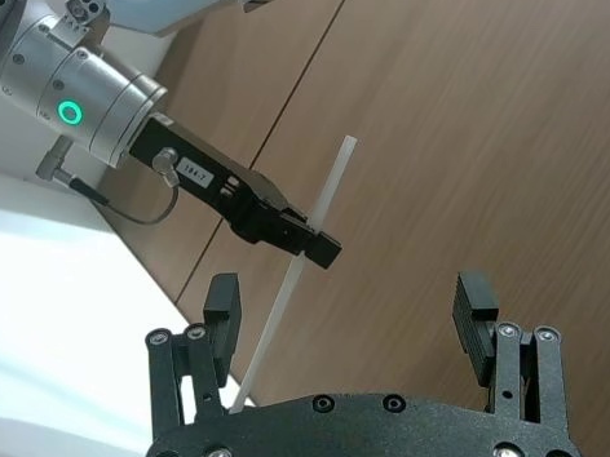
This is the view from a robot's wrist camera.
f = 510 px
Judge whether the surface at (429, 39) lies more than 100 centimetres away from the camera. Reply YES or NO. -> NO
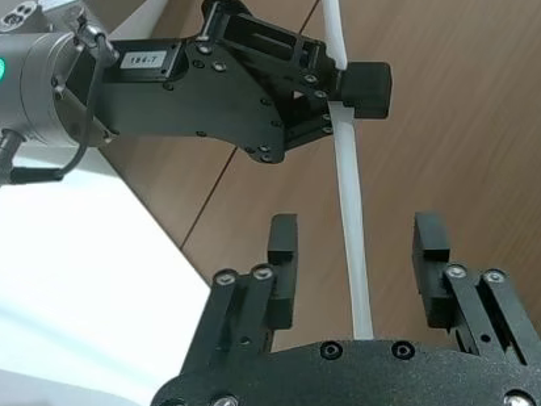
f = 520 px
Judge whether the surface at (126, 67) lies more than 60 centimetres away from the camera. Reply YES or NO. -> NO
